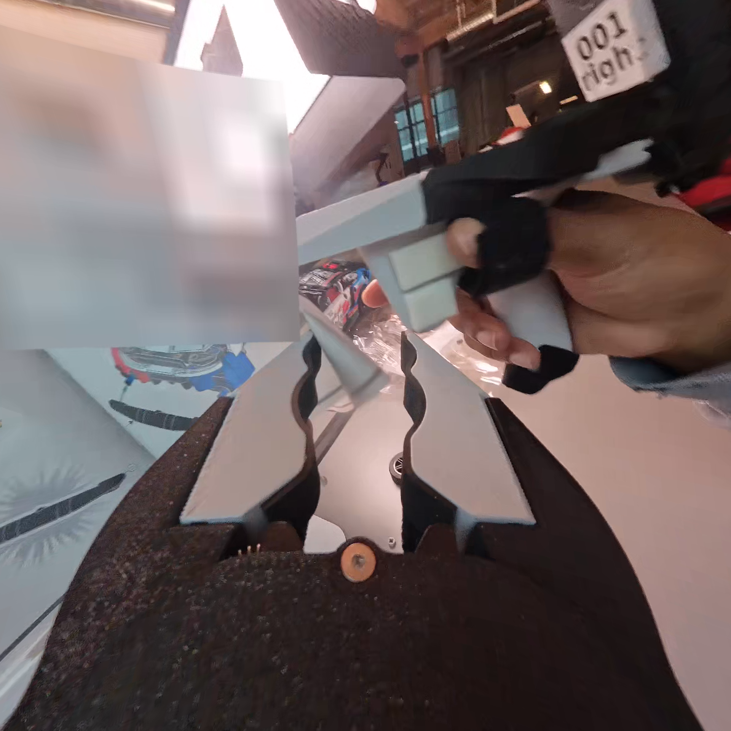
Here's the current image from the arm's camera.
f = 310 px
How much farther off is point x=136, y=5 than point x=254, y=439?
95.0 inches
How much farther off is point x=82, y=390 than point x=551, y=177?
3.5 inches
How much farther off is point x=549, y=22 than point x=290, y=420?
182.4 inches
